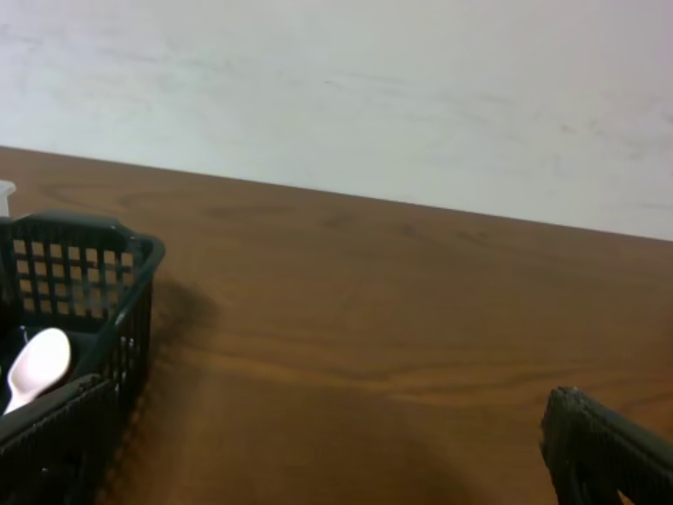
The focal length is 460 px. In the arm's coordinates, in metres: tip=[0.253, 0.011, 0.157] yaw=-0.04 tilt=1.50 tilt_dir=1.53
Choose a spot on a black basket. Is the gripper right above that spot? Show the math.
Black basket: at (30, 274)
Spot straight below the gripper: below the picture
Offset right in the picture ~ -0.198 m
Offset up in the picture ~ 0.195 m
Picture right, in the arm's axes = (cos(yaw), sin(yaw)) = (cos(-0.04), sin(-0.04)) = (0.999, -0.040)
Picture up, in the arm's axes = (-sin(yaw), cos(yaw)) = (0.040, 0.999)
Move = offset right * picture right + offset up * picture up = -0.198 * (0.999, -0.040) + 0.195 * (0.040, 0.999) = (-0.190, 0.203) m
Goal = tip + move = (0.253, 0.011) + (-0.190, 0.203) = (0.063, 0.214) m
Distance to move = sqrt((-0.190)**2 + 0.203**2) = 0.278 m
Lined up (within 0.02 m)? 0.278 >= 0.02, so no
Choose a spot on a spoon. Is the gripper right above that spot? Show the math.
Spoon: at (39, 366)
Spot straight below the gripper: below the picture
Offset right in the picture ~ -0.174 m
Offset up in the picture ~ 0.148 m
Picture right, in the arm's axes = (cos(yaw), sin(yaw)) = (cos(-0.04), sin(-0.04)) = (0.999, -0.040)
Picture up, in the arm's axes = (-sin(yaw), cos(yaw)) = (0.040, 0.999)
Move = offset right * picture right + offset up * picture up = -0.174 * (0.999, -0.040) + 0.148 * (0.040, 0.999) = (-0.168, 0.155) m
Goal = tip + move = (0.253, 0.011) + (-0.168, 0.155) = (0.085, 0.166) m
Distance to move = sqrt((-0.168)**2 + 0.155**2) = 0.229 m
Lined up (within 0.02 m)? 0.229 >= 0.02, so no
